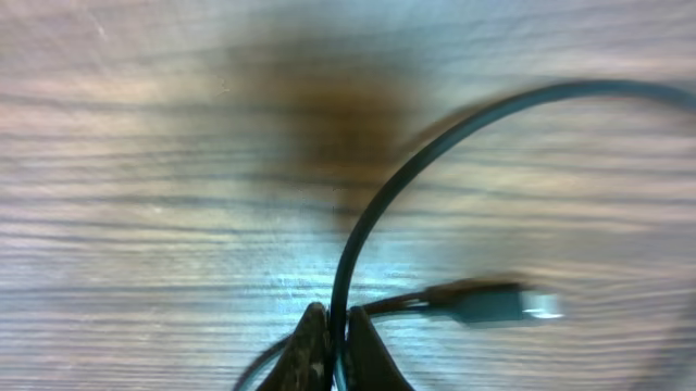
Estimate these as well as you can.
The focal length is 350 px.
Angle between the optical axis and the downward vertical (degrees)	18°
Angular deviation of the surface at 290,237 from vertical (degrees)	90°
